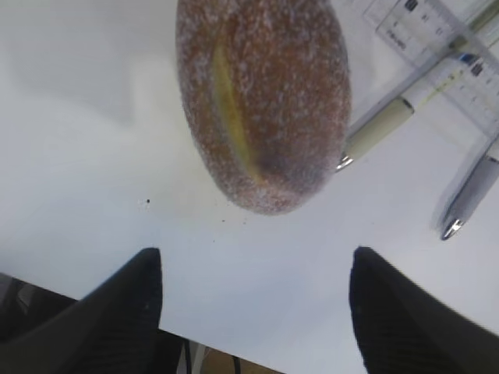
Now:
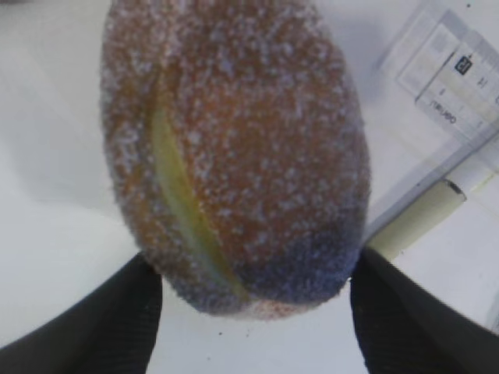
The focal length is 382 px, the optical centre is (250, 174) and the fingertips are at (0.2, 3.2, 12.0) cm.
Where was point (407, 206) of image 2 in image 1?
[370, 117]
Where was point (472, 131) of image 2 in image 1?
[418, 55]
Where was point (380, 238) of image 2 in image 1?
[350, 144]
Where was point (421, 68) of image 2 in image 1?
[380, 8]
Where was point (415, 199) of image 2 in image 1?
[376, 114]
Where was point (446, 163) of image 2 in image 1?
[401, 84]
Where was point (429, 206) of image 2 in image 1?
[387, 117]
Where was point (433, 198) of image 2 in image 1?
[389, 112]
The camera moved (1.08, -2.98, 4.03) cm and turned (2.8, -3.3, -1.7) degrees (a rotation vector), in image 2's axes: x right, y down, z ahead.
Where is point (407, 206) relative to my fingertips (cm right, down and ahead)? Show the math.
In image 1: (370, 117)
Lens distortion: small
With the camera's turn undone = (370, 117) rotated by (-2.8, 3.3, 1.7) degrees = (395, 139)
Disparity in y = 139 − 206 = -67 px
Pixels from centre = 139 − 174 = -35 px
Depth = (focal length × move down − pixels from centre × move ahead) / disparity = (382 × (-2.98) − (-35) × 4.03) / (-67) = (-1138.36 − (-141.05)) / (-67) = -997.31 / (-67) = 14.9 cm
Right of the camera = (x − centre x) × depth / focal length = (407 − 250) × 14.9 / 382 = 6.1 cm
Down from the camera = (y − centre y) × depth / focal length = (206 − 174) × 14.9 / 382 = 1.2 cm
From the fingertips = (right, down, depth) − fingertips = (6.1, 1.2, 14.9) − (0.2, 3.2, 12.0) = (5.9, -2.0, 2.9) cm
Between the fingers? no
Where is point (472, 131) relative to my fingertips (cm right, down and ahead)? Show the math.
In image 1: (418, 55)
Lens distortion: small
With the camera's turn undone = (418, 55) rotated by (-2.8, 3.3, 1.7) degrees = (446, 78)
Disparity in y = 78 − 131 = -53 px
Pixels from centre = 78 − 174 = -96 px
Depth = (focal length × move down − pixels from centre × move ahead) / disparity = (382 × (-2.98) − (-96) × 4.03) / (-53) = (-1138.36 − (-386.88)) / (-53) = -751.48 / (-53) = 14.2 cm
Right of the camera ≈ 8.1 cm
Down from the camera ≈ -1.6 cm
From the fingertips = (right, down, depth) − fingertips = (8.1, -1.6, 14.2) − (0.2, 3.2, 12.0) = (7.9, -4.8, 2.2) cm
Between the fingers? no
